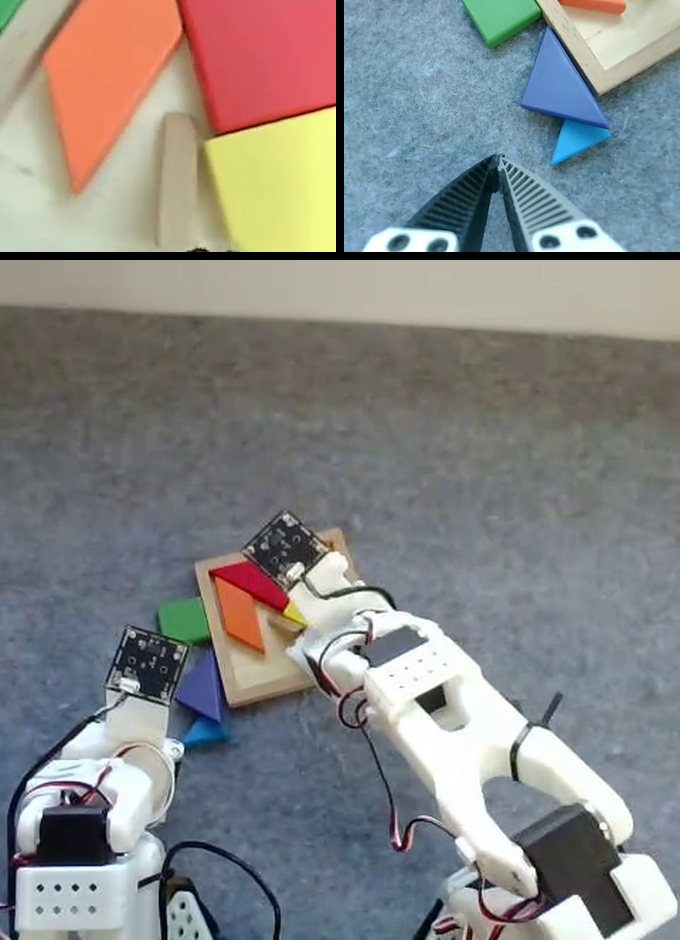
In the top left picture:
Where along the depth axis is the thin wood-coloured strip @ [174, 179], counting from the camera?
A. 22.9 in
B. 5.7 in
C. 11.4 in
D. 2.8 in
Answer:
B
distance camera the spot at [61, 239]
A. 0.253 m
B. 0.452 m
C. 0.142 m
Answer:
C
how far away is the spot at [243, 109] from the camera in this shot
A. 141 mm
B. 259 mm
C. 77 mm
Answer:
A
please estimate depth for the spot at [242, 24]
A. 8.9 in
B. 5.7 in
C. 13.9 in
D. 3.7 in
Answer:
B
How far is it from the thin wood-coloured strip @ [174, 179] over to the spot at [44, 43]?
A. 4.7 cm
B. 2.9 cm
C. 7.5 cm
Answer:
A
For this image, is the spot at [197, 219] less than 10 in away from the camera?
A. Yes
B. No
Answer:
A
